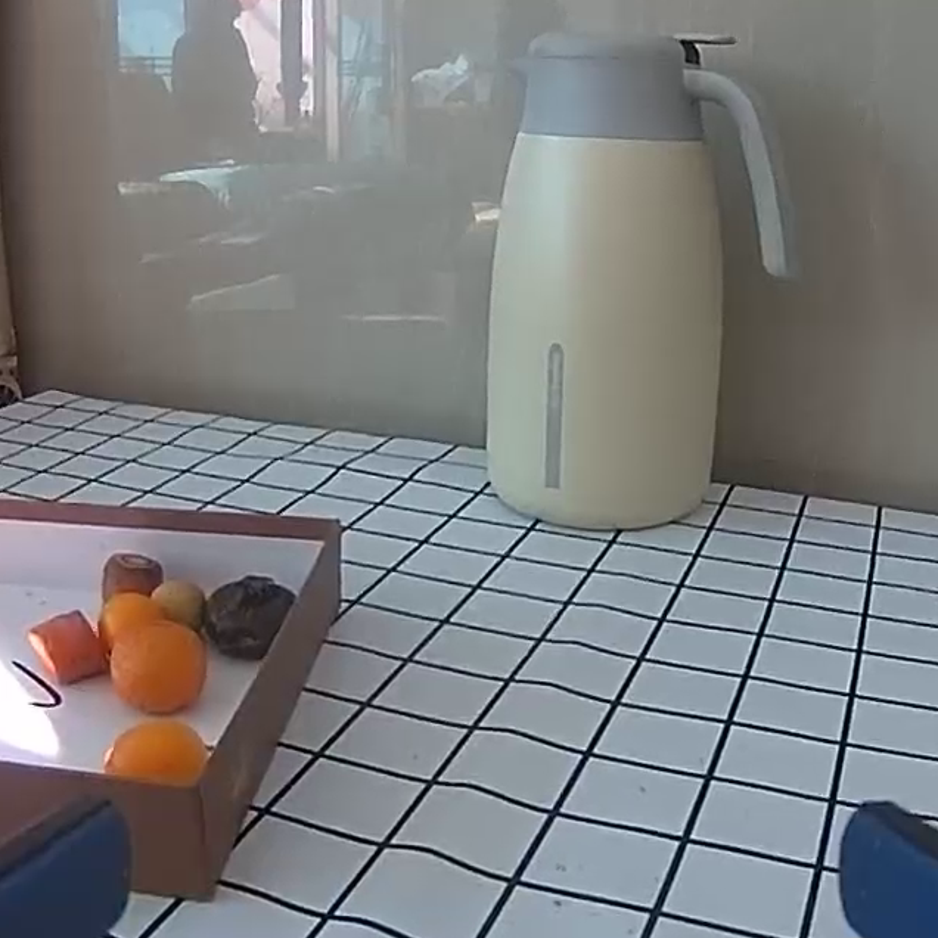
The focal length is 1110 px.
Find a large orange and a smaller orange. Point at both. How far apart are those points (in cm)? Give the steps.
Large orange: pixel (160, 662), depth: about 41.4 cm
Smaller orange: pixel (160, 748), depth: about 35.5 cm
Difference across the image: about 2.9 cm
Depth difference = 41.4 - 35.5 = 5.9 cm
Total distance = sqrt(difference across the image^2 + depth difference^2) = sqrt(2.9^2 + 5.9^2) = 6.6 cm
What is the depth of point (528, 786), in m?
0.390
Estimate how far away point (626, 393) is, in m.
0.571
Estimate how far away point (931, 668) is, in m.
0.464
